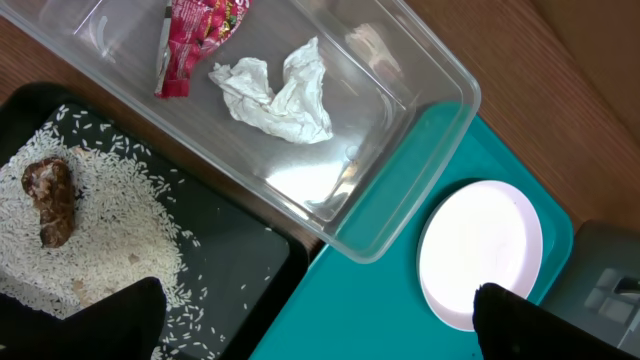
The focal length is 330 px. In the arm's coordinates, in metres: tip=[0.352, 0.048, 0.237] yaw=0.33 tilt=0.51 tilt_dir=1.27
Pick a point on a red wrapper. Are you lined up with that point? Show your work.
Red wrapper: at (205, 19)
Going straight down, the gripper lands at: (244, 201)
Offset right in the picture ≈ -0.036 m
Offset up in the picture ≈ 0.161 m
Picture right, in the arm's axes = (cos(yaw), sin(yaw)) = (cos(0.33), sin(0.33)) = (0.946, 0.324)
Picture up, in the arm's axes = (-sin(yaw), cos(yaw)) = (-0.324, 0.946)
Move = offset right · picture right + offset up · picture up = -0.036 · (0.946, 0.324) + 0.161 · (-0.324, 0.946) = (-0.086, 0.141) m
Target = tip + move = (0.352, 0.048) + (-0.086, 0.141) = (0.266, 0.189) m
Distance to move = √((-0.086)² + 0.141²) = 0.165 m
Lined up (within 0.02 m)? 0.165 ≥ 0.02, so no
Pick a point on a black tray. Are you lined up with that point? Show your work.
Black tray: at (245, 254)
Going straight down, the gripper lands at: (244, 201)
Offset right in the picture ≈ 0.001 m
Offset up in the picture ≈ -0.054 m
Picture right, in the arm's axes = (cos(yaw), sin(yaw)) = (cos(0.33), sin(0.33)) = (0.946, 0.324)
Picture up, in the arm's axes = (-sin(yaw), cos(yaw)) = (-0.324, 0.946)
Move = offset right · picture right + offset up · picture up = 0.001 · (0.946, 0.324) + (-0.054) · (-0.324, 0.946) = (0.018, -0.051) m
Target = tip + move = (0.352, 0.048) + (0.018, -0.051) = (0.370, -0.003) m
Distance to move = √(0.018² + (-0.051)²) = 0.054 m
Lined up (within 0.02 m)? 0.054 ≥ 0.02, so no
